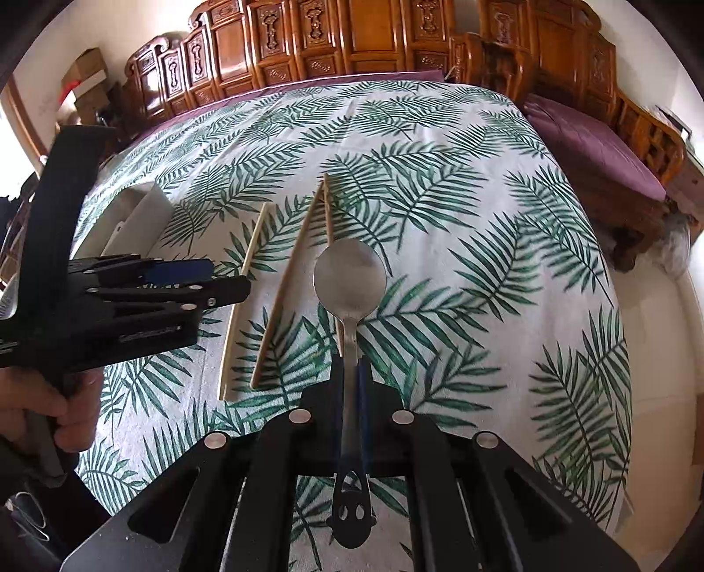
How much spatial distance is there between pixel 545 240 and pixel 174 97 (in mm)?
1886

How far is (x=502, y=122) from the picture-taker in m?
0.319

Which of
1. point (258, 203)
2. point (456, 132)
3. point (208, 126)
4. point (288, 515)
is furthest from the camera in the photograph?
point (208, 126)

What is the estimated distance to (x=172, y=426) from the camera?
0.156 m

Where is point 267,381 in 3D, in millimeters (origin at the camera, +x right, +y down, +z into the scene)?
(-55, 56, 169)

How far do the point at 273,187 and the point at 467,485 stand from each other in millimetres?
305

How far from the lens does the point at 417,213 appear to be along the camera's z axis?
227 mm

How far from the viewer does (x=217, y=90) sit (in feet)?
3.301

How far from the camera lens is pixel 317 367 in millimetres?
170

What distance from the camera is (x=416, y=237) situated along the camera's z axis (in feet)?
0.699

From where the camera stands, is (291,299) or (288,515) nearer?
(288,515)

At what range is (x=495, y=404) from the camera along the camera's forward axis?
0.460 ft

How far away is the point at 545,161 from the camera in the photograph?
259mm

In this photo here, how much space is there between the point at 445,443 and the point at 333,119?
43.4 centimetres

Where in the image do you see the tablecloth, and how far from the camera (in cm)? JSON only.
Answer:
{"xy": [484, 220], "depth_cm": 21.4}

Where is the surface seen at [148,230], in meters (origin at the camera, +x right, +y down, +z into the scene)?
(-0.243, -0.080, 0.252)

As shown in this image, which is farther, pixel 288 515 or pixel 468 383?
pixel 468 383

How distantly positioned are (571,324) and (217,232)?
1.097ft
